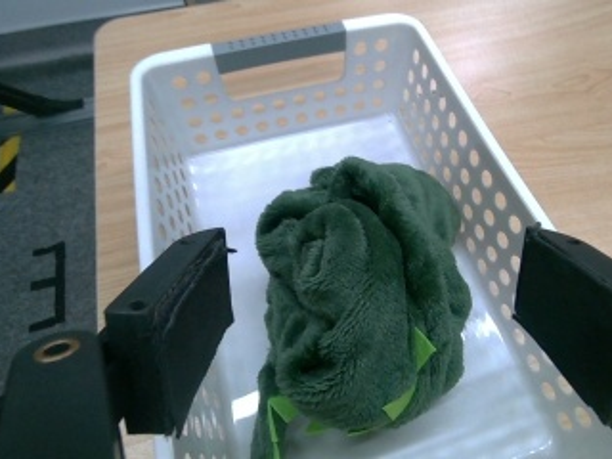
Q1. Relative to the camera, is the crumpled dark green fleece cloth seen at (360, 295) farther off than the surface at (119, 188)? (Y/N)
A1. N

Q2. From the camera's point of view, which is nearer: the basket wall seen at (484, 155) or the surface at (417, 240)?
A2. surface at (417, 240)

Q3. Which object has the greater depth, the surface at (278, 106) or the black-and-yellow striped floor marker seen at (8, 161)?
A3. black-and-yellow striped floor marker seen at (8, 161)

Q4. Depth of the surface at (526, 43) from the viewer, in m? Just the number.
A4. 0.348

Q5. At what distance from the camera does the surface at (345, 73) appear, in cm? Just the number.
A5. 26.9

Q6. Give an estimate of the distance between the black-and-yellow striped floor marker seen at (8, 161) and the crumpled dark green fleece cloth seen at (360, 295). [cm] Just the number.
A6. 123.0

